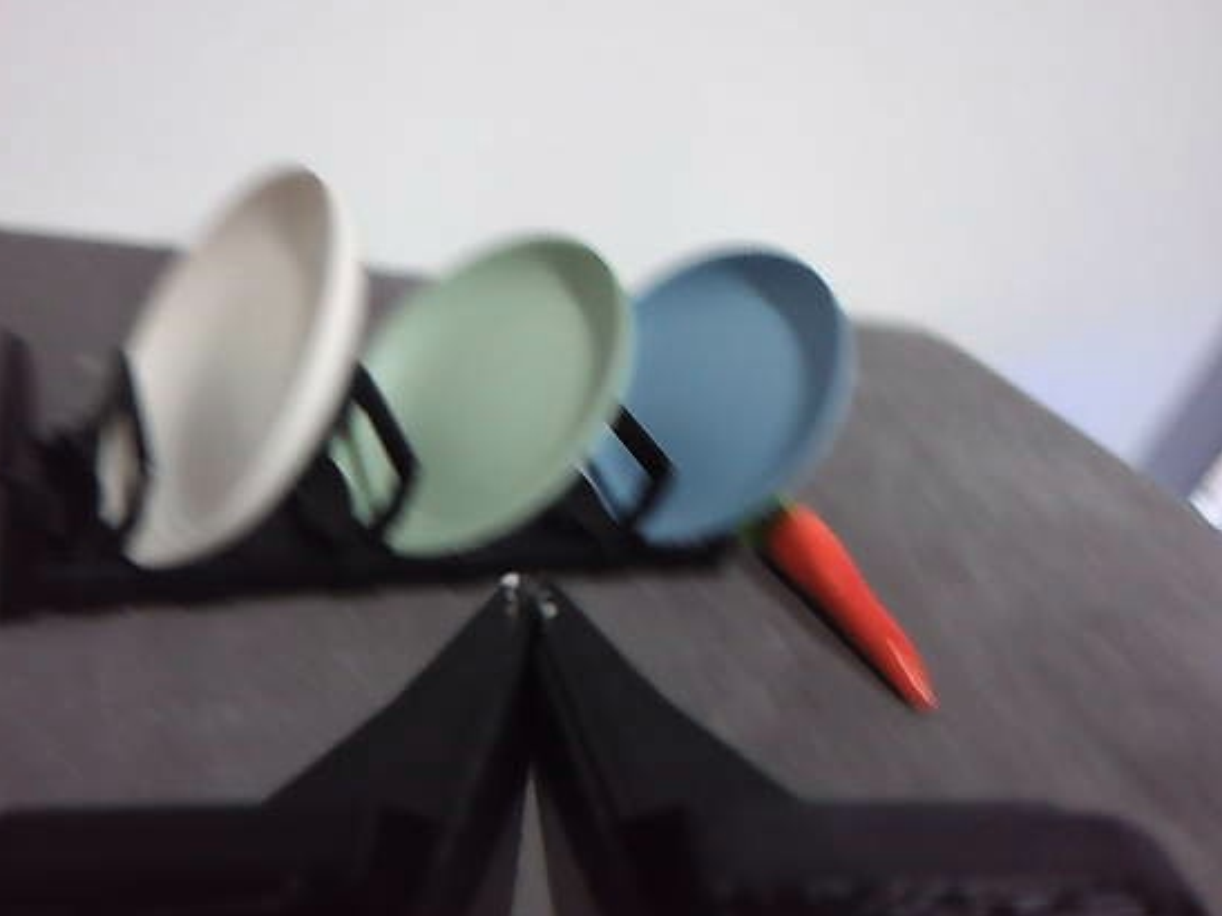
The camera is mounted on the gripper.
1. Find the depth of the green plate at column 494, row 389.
56.9 cm
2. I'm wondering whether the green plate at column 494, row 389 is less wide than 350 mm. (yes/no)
yes
